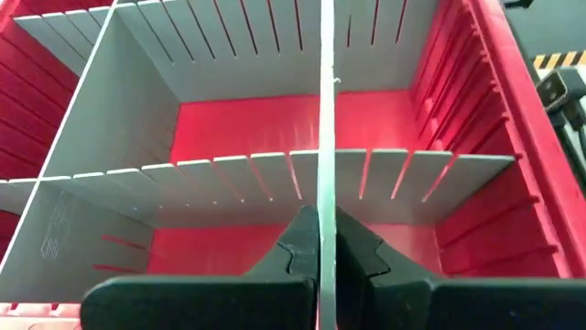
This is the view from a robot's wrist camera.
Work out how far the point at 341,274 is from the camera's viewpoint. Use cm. 7.6 cm
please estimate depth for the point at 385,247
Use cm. 7.0 cm
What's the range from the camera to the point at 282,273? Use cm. 5.7 cm
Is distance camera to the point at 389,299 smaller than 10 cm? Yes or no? yes
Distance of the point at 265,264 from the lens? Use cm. 6.2 cm
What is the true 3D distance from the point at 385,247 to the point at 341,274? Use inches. 0.5 in
